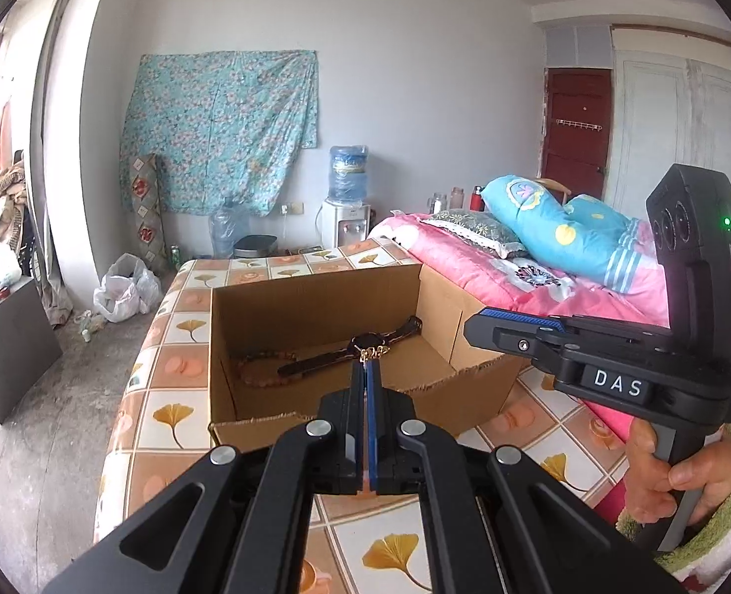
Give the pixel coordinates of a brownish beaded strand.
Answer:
(259, 368)

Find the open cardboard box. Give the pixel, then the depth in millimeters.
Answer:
(314, 296), 407 millimeters

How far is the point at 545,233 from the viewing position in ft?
2.258

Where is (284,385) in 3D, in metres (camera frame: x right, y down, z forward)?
(-0.101, 0.111, 0.360)

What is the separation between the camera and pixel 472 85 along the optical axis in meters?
1.994

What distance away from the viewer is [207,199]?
176.2 cm

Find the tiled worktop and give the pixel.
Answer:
(175, 415)

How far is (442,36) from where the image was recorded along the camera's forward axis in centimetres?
171.5

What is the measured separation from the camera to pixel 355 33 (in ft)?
5.063

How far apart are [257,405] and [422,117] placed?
7.611 ft

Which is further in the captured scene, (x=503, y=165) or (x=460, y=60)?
(x=503, y=165)

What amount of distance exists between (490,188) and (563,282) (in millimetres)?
394

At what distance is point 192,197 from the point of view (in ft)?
5.605

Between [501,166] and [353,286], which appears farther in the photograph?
[501,166]

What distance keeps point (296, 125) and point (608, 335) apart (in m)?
2.082

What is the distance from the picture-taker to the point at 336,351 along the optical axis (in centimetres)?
41.7

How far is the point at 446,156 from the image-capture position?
2231mm

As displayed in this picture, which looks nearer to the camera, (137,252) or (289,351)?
(289,351)

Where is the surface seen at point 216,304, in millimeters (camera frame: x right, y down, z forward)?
(-175, 9, 328)

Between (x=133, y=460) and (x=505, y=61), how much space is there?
3.318 m
